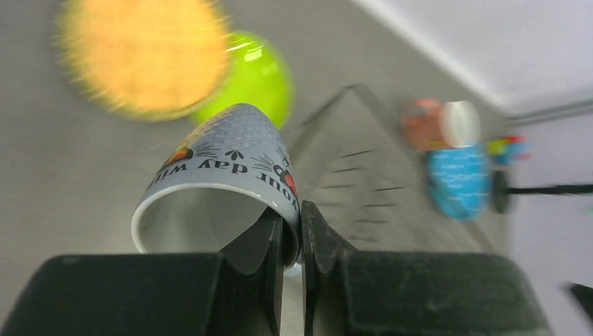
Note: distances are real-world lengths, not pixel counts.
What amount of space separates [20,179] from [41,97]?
0.274 feet

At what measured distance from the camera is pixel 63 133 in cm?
30.8

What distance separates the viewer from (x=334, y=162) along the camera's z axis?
0.48 metres

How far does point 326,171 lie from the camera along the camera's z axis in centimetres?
47.5

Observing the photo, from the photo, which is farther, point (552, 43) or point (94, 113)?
point (552, 43)

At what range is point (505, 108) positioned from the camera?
0.81m

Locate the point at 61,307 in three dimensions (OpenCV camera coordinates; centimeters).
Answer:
(-2.4, 1.4, 3.0)

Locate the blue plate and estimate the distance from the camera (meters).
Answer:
(458, 182), 0.641 meters

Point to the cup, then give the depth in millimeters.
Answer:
(217,176), 111 millimeters

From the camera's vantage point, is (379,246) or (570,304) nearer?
(379,246)

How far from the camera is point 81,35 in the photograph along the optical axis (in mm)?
314

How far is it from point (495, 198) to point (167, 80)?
76.4 centimetres

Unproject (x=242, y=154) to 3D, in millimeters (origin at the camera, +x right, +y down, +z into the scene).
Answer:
(-22, -6, 125)

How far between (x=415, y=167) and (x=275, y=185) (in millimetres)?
527

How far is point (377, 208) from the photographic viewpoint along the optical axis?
52.6 centimetres

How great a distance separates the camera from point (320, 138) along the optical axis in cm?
47.6

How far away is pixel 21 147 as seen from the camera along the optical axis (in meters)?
0.29

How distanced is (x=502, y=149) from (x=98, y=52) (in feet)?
2.77

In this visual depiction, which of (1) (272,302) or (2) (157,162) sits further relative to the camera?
(2) (157,162)
